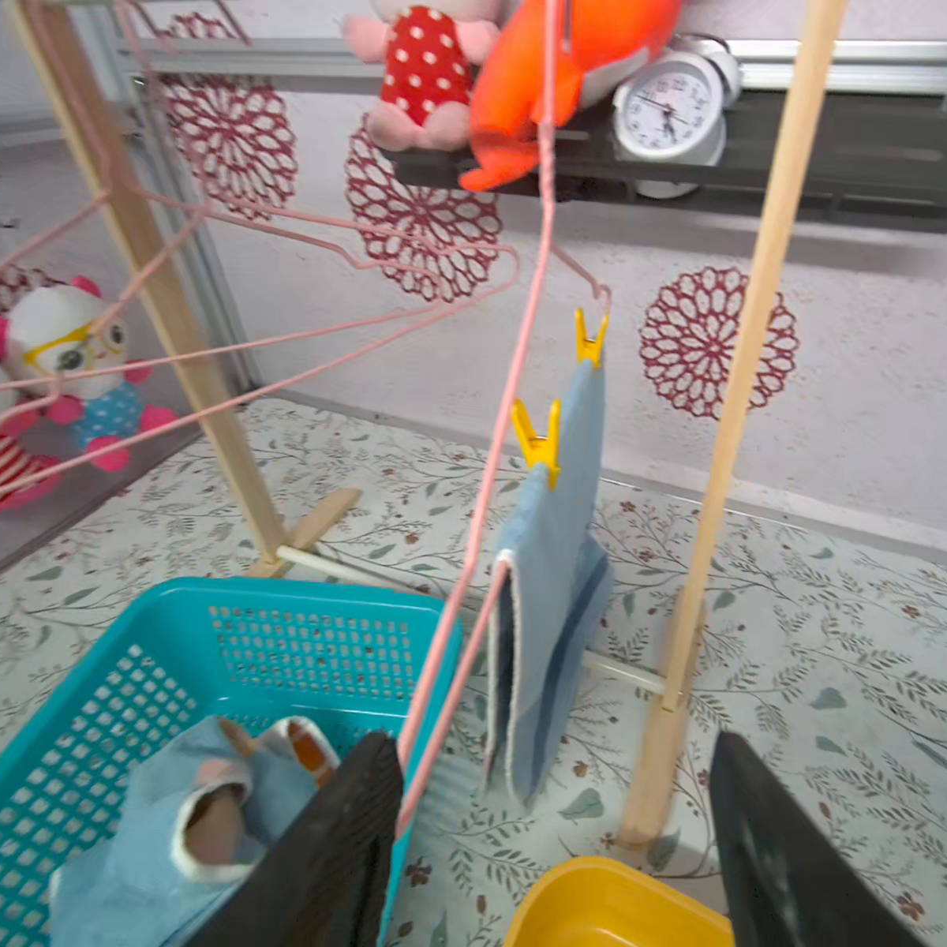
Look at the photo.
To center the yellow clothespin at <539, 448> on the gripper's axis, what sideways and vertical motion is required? left: 1 cm, then down: 4 cm
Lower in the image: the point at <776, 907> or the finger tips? the point at <776, 907>
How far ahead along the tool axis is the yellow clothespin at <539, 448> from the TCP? 21 cm
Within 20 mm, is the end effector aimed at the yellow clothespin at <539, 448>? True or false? false
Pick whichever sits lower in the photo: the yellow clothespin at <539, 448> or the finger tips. the finger tips
